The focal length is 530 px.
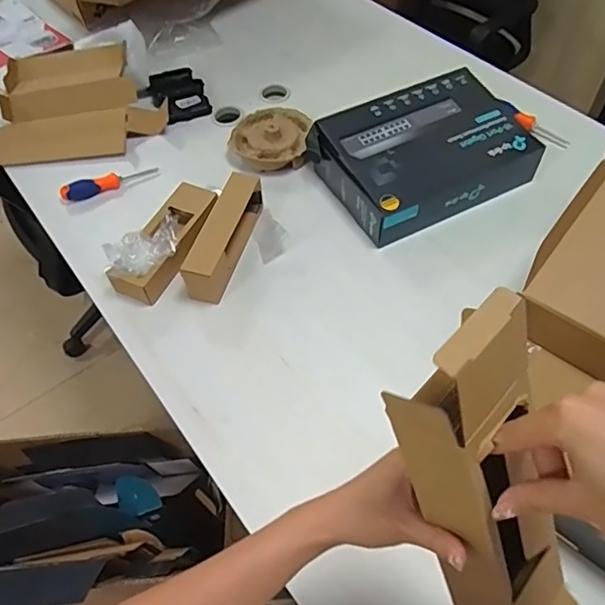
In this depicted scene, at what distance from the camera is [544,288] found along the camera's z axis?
74.5 centimetres

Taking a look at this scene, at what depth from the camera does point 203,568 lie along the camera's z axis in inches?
14.39

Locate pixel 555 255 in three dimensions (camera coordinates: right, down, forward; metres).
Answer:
(0.366, -0.067, 0.760)

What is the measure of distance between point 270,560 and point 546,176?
0.887 meters

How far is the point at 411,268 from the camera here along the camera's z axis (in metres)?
0.884

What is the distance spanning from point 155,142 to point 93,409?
0.970m

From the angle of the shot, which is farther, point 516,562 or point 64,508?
point 64,508

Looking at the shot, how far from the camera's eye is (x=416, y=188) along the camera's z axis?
885 millimetres

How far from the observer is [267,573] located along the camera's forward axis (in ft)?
1.188

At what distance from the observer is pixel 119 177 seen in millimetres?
1035

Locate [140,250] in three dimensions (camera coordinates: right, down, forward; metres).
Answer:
(-0.258, -0.082, 0.839)

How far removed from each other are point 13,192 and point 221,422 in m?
0.725

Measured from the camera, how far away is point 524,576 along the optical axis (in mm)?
380

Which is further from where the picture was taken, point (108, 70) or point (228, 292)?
point (108, 70)

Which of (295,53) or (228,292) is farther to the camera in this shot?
(295,53)

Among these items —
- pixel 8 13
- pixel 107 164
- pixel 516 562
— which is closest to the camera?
pixel 516 562

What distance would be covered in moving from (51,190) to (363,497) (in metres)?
0.927

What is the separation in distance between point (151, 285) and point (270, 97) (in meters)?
0.603

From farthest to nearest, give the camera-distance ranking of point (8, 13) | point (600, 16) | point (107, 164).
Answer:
point (600, 16) → point (8, 13) → point (107, 164)

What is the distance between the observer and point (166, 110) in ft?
3.703

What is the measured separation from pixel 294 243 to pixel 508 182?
406mm

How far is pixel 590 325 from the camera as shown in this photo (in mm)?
717

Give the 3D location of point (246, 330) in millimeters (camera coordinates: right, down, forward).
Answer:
(-90, 44, 835)
